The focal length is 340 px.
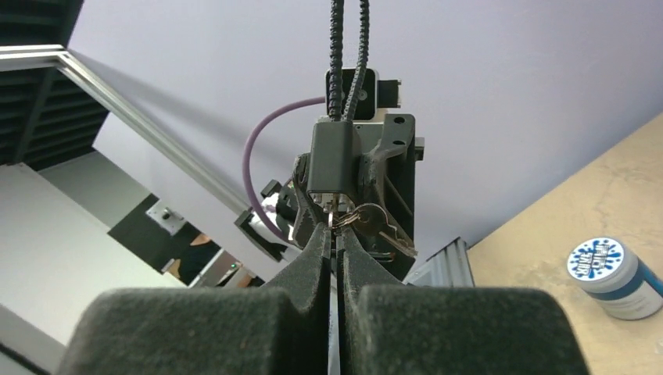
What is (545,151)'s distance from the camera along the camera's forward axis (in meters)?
0.628

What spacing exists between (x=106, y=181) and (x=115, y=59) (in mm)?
3086

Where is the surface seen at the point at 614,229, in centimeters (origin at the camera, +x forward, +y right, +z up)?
(46.1, 37.9, -5.0)

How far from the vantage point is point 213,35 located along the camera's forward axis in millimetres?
653

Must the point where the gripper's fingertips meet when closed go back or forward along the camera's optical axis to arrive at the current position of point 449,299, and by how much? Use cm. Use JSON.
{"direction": "back", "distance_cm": 11.6}

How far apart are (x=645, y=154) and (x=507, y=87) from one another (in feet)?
0.740

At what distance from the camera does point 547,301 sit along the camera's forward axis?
0.112ft

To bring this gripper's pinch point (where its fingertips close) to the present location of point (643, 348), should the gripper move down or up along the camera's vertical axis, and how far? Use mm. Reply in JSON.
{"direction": "down", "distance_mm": 143}

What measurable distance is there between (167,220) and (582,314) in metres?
1.175

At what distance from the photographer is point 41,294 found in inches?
99.51

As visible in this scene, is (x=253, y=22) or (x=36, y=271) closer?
(x=253, y=22)

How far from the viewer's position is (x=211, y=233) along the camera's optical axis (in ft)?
3.561

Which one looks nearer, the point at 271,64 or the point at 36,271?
the point at 271,64

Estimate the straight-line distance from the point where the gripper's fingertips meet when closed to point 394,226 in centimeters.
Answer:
3.6

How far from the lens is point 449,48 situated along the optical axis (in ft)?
1.921

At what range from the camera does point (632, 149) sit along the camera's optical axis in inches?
20.94

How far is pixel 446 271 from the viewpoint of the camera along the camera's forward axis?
2.324 feet

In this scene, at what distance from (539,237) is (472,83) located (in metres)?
0.290

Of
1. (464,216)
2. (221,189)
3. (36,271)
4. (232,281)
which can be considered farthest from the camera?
(36,271)

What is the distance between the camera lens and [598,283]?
355 mm

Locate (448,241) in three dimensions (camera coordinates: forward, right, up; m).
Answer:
(0.766, 0.249, -0.110)

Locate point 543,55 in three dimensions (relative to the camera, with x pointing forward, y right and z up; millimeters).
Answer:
(563, 345, 230)

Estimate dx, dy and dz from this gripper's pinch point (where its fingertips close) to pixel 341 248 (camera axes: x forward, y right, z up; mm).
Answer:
(-40, 3, -3)

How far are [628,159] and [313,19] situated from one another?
56.4 cm

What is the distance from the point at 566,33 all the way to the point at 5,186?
379.2cm

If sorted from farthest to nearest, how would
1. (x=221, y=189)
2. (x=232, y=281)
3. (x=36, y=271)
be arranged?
1. (x=36, y=271)
2. (x=232, y=281)
3. (x=221, y=189)

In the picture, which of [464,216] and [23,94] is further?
[23,94]
